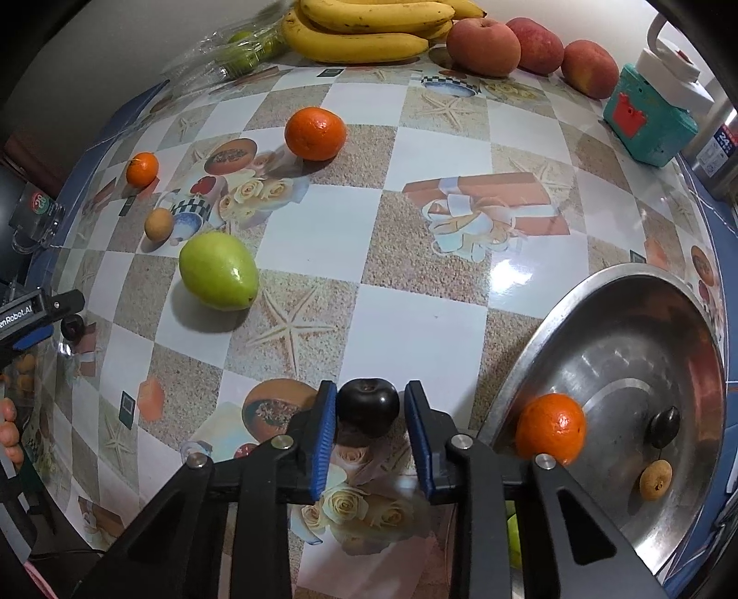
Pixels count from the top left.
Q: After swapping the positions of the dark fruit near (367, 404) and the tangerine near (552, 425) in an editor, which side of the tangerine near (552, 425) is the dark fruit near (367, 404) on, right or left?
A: right
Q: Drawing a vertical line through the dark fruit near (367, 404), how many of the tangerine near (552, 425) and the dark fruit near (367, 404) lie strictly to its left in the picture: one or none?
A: none
